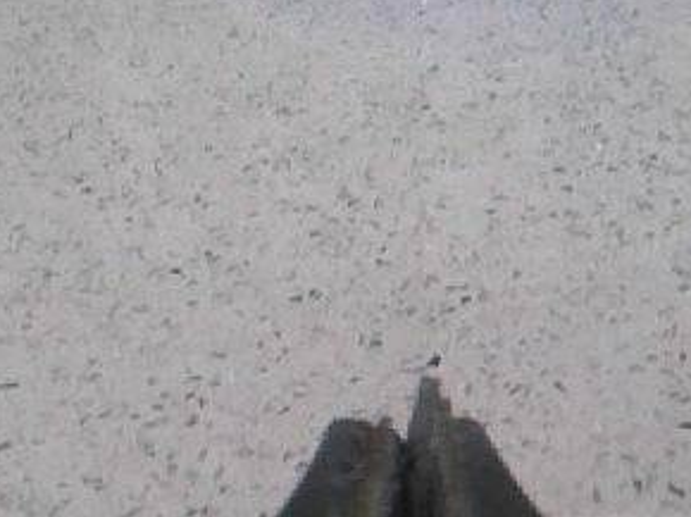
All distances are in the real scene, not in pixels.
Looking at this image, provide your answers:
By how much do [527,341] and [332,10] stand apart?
14.9cm

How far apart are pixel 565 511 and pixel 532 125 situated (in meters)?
0.115

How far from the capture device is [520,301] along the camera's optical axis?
213 millimetres

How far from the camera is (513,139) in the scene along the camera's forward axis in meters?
0.260

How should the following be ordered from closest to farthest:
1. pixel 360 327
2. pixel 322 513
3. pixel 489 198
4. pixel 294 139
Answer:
1. pixel 322 513
2. pixel 360 327
3. pixel 489 198
4. pixel 294 139

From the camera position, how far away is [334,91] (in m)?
0.284

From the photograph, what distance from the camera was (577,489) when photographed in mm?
176

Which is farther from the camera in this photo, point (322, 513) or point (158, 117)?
point (158, 117)

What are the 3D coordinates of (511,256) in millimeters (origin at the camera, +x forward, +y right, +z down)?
(225, 32, 0)

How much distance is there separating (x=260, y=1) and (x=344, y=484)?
0.799 feet

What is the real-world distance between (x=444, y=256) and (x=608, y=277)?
3.2cm

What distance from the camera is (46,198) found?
251mm

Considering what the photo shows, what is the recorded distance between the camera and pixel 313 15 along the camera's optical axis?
0.320 metres

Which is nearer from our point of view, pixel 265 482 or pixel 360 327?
pixel 265 482

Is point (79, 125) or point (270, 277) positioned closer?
point (270, 277)

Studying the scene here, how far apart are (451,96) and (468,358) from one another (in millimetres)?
95

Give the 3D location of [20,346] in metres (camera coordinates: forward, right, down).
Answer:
(0.211, -0.057, 0.016)

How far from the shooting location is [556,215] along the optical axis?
235 mm

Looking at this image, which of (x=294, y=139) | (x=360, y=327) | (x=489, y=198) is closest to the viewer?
(x=360, y=327)

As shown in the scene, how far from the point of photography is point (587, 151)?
25.5cm

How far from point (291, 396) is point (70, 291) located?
0.175ft

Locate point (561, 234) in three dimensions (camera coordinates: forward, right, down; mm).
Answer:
(230, 43, -5)

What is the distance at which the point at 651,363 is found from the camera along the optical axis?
7.77 inches
